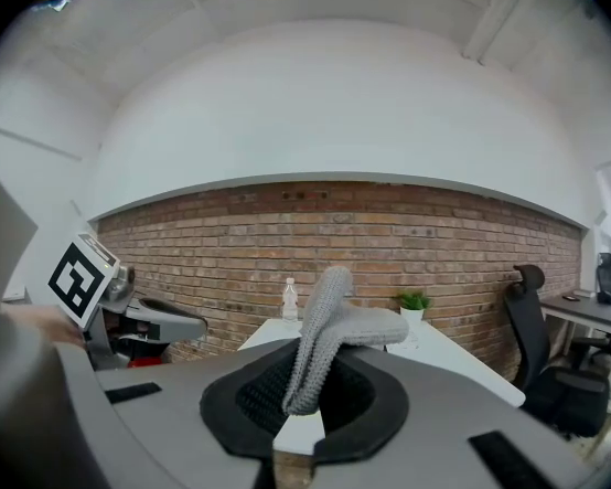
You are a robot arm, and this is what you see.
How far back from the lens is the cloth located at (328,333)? 0.081 metres.
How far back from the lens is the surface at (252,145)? 0.730 metres.
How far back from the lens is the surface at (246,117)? 0.742 metres.
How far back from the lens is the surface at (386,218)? 0.764 metres.
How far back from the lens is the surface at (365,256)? 0.765 metres.
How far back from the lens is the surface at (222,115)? 0.763 metres.
